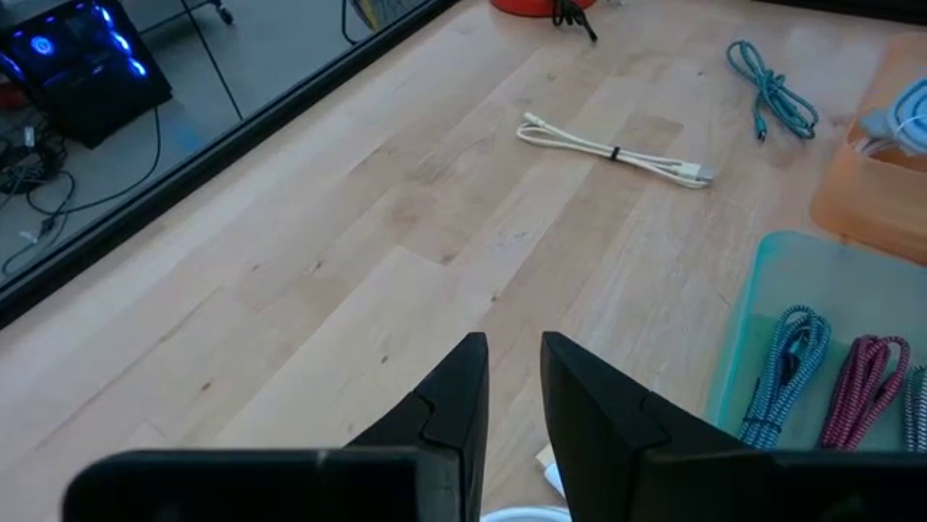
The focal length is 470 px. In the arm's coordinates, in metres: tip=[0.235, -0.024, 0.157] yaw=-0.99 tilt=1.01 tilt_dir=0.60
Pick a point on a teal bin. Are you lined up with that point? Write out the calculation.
Teal bin: at (861, 287)
Where the gripper would land, going straight down: (498, 506)
Gap right in the picture: about 0.250 m
Gap up in the picture: about 0.128 m
Picture right, in the arm's axes = (cos(yaw), sin(yaw)) = (cos(-0.99), sin(-0.99)) = (0.549, -0.836)
Picture up, in the arm's axes = (-sin(yaw), cos(yaw)) = (0.836, 0.549)
Move = gap right * picture right + gap up * picture up = 0.250 * (0.549, -0.836) + 0.128 * (0.836, 0.549) = (0.244, -0.139) m
New position = tip + move = (0.235, -0.024) + (0.244, -0.139) = (0.479, -0.163) m
Distance to move = sqrt(0.244^2 + (-0.139)^2) = 0.281 m
Lined up (within 0.02 m)? 0.281 >= 0.02, so no
